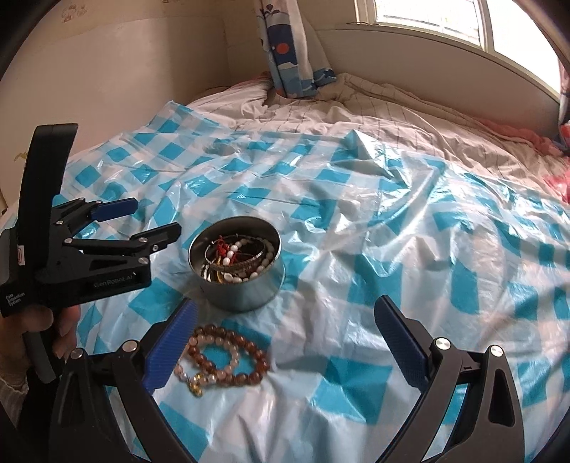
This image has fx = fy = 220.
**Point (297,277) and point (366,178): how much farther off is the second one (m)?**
0.140 meters.

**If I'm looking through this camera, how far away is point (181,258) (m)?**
0.259 meters.

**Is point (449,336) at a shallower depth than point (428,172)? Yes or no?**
Yes.

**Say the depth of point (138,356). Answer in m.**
0.059 meters.

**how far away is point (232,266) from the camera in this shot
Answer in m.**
0.214 meters.

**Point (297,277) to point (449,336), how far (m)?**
0.167 meters.

